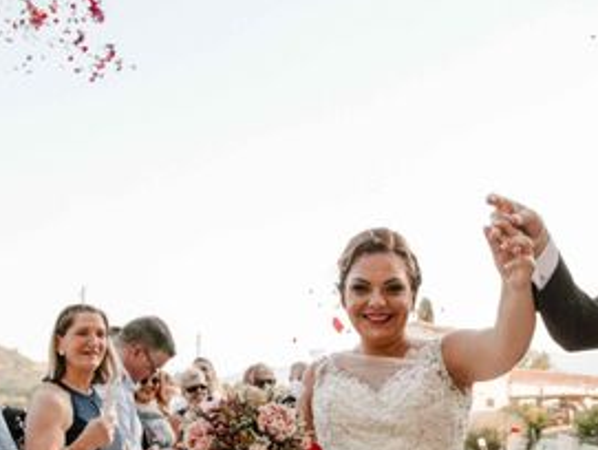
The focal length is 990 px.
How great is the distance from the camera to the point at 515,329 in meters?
3.43

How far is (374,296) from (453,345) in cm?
38

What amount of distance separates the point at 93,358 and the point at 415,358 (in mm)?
1906

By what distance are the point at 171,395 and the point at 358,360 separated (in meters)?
4.64

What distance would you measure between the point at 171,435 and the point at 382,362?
14.1 feet

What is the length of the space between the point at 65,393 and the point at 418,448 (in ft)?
6.75

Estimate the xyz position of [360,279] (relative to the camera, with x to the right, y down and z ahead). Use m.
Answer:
(0.25, 0.22, 3.97)

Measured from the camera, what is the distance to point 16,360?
52.2ft

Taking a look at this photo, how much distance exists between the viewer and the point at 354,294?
13.1 ft

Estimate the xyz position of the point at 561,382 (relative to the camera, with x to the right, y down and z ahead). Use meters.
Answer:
(14.55, 8.72, 53.67)

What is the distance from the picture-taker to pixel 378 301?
394 centimetres

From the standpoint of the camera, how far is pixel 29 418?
4884 mm

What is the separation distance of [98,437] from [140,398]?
3.08m

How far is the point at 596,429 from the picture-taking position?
29.3 metres

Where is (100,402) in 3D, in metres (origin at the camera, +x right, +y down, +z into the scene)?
(-1.03, 0.93, 5.17)

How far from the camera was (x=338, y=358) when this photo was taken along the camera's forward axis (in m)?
4.11

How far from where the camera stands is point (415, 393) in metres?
3.70

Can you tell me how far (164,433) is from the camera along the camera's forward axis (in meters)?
7.75
